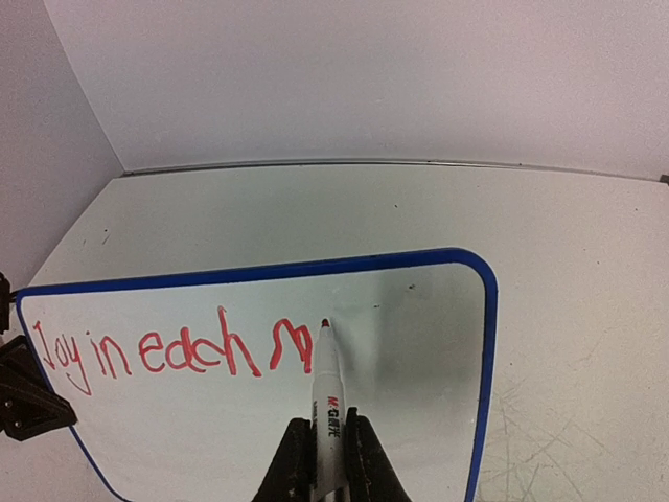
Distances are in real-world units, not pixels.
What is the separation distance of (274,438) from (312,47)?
49.5 cm

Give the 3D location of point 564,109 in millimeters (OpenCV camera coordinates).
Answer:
(348, -211, 420)

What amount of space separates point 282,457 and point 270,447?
0.442ft

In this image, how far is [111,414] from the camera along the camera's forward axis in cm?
20.1

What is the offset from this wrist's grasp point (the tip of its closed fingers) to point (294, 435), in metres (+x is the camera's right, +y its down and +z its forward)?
(-0.010, -0.008, -0.016)

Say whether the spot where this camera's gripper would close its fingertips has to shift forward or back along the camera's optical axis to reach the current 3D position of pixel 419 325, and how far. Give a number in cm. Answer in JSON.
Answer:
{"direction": "forward", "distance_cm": 5.9}

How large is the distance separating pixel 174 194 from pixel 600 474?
0.714 metres

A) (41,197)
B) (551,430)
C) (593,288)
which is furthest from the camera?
(41,197)

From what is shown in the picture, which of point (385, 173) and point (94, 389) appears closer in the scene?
point (94, 389)

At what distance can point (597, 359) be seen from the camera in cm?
27.0

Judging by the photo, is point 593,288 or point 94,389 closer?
point 94,389

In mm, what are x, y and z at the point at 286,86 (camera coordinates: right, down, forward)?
(-63, -265, 529)

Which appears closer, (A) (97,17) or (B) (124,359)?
(B) (124,359)

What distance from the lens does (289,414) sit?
17.6 centimetres

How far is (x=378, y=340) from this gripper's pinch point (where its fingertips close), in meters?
0.068

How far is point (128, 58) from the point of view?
0.539 m

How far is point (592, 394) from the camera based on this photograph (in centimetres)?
24.9

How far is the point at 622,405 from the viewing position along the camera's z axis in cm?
23.2

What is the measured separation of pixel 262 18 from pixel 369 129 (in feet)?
0.794

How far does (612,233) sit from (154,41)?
30.11 inches

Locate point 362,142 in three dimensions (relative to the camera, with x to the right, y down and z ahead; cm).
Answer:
(5.8, -18.2, 57.5)

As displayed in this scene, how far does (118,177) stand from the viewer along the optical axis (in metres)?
0.768

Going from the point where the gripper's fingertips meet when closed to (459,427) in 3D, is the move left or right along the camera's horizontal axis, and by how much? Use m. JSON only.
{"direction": "right", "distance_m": 0.067}

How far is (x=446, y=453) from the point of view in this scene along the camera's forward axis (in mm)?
170

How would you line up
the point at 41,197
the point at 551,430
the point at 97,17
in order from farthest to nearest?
1. the point at 41,197
2. the point at 97,17
3. the point at 551,430

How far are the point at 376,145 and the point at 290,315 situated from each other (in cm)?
47.1

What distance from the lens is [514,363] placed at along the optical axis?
29.3 cm
